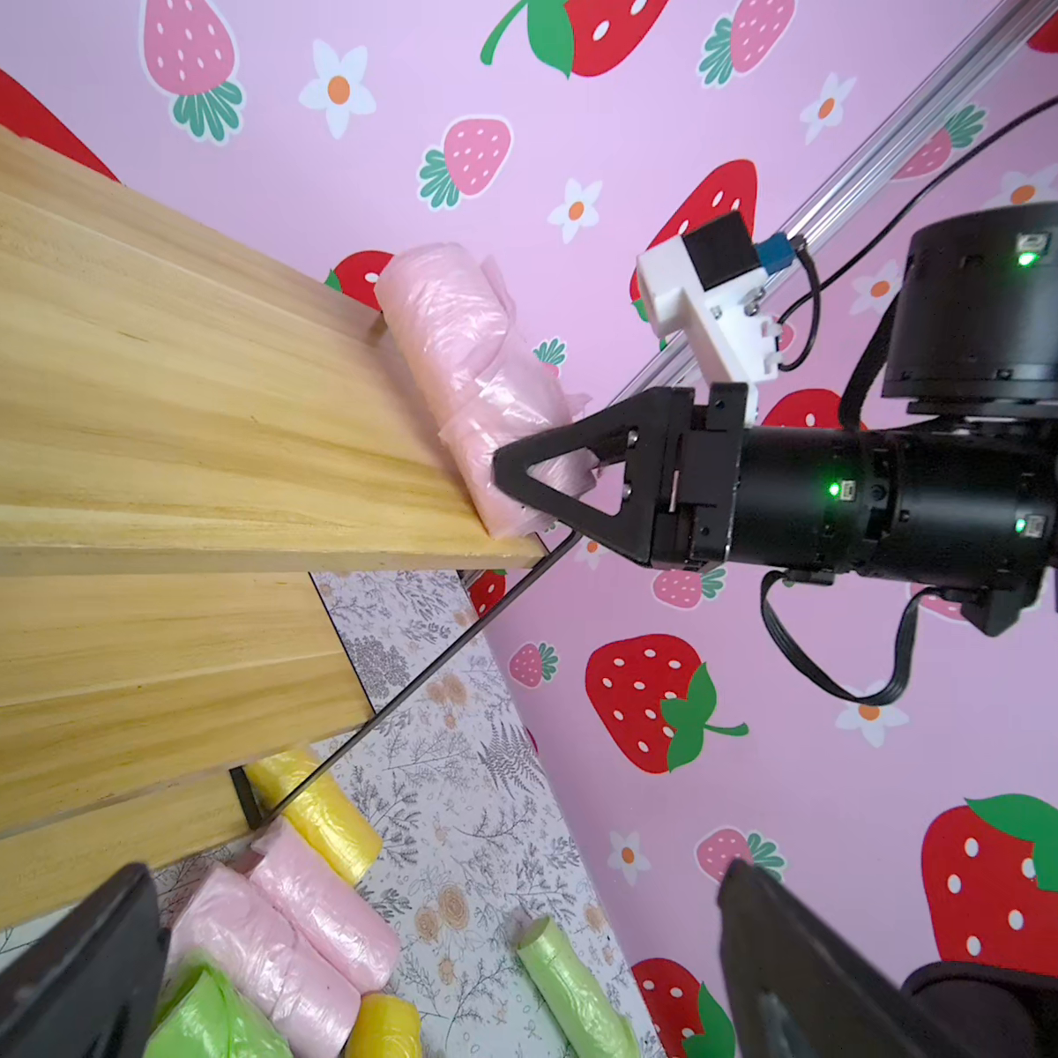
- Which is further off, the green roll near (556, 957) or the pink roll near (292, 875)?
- the green roll
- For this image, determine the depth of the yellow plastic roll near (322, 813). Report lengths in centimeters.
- approximately 50.1 centimeters
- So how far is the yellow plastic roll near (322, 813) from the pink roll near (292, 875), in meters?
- approximately 0.053 meters
